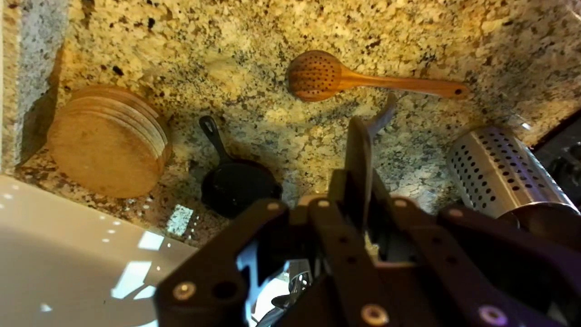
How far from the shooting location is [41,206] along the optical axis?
1.820 ft

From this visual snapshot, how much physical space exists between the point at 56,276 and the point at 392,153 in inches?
22.73

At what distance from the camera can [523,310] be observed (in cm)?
8.0

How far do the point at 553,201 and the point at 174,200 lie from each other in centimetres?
62.6

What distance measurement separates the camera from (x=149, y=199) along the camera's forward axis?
0.65 m

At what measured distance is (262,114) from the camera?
571mm

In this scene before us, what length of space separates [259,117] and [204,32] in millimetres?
161

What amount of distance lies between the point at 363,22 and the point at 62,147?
1.655 ft

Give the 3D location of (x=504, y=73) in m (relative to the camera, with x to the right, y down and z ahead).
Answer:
(0.319, -0.136, 0.501)

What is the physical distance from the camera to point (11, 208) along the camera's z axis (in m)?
0.53

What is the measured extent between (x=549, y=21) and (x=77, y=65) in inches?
27.53

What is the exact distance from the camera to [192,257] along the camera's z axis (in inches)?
3.84

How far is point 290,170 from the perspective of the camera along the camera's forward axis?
2.124ft

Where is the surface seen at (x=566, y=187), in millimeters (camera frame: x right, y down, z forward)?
(494, 43, 602)

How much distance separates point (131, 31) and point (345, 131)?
37.2 centimetres

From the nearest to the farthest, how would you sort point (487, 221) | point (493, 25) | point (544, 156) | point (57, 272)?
1. point (487, 221)
2. point (493, 25)
3. point (57, 272)
4. point (544, 156)

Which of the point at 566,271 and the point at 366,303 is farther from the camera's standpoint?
the point at 566,271

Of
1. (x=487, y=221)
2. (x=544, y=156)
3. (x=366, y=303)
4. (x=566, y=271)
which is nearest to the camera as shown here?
(x=366, y=303)

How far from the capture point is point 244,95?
552 millimetres

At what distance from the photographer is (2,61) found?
0.42 m

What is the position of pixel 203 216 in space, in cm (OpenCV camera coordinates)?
(-18.4, 10.8, 68.6)

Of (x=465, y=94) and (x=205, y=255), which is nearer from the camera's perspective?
(x=205, y=255)

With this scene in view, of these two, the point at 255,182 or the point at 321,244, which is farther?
the point at 255,182
